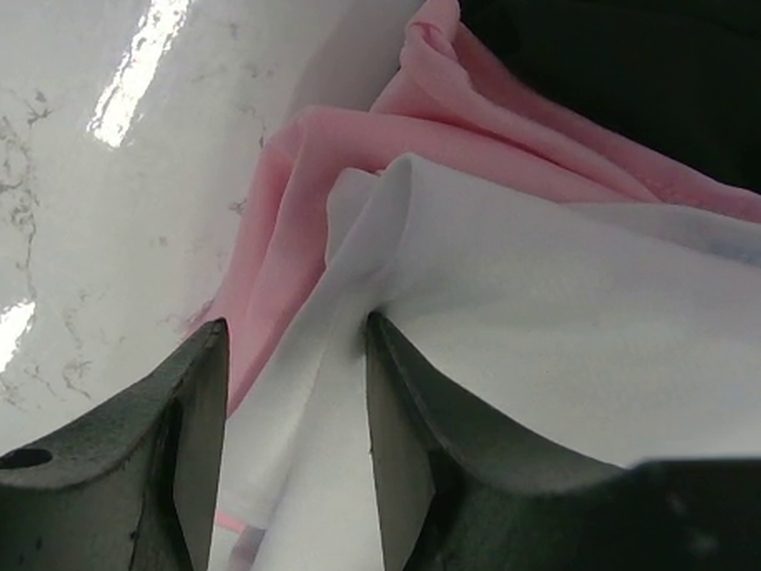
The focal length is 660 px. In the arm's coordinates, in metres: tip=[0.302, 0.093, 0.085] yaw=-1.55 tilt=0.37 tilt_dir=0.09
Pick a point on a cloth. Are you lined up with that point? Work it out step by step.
Cloth: pixel (631, 345)
Going straight down, the gripper lands at: (295, 334)
Offset right in the picture ≈ 0.072 m
Offset up in the picture ≈ 0.004 m
Picture right, in the arm's axes = (cos(yaw), sin(yaw)) = (cos(-1.55), sin(-1.55)) = (0.021, -1.000)
Picture up, in the arm's axes = (-sin(yaw), cos(yaw)) = (1.000, 0.021)
Move = offset right · picture right + offset up · picture up = 0.072 · (0.021, -1.000) + 0.004 · (1.000, 0.021) = (0.006, -0.072) m
Target = tip + move = (0.302, 0.093) + (0.006, -0.072) = (0.308, 0.021) m
Length of the move = √(0.006² + (-0.072)²) = 0.072 m
Lined up (within 0.02 m)? 0.072 ≥ 0.02, so no
